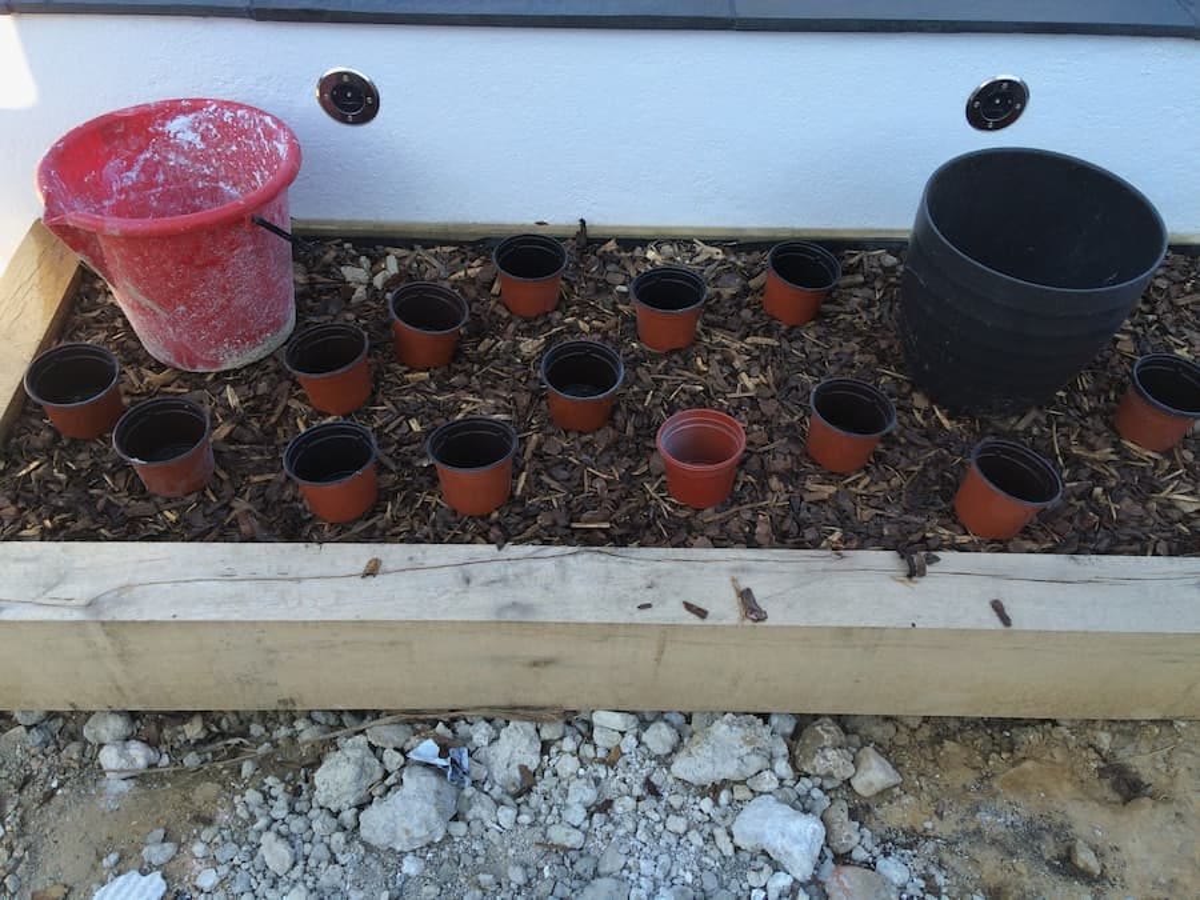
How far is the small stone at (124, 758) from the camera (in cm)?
218.8
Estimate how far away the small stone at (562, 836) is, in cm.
210.0
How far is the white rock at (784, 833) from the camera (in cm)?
207.4
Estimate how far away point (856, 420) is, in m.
2.416
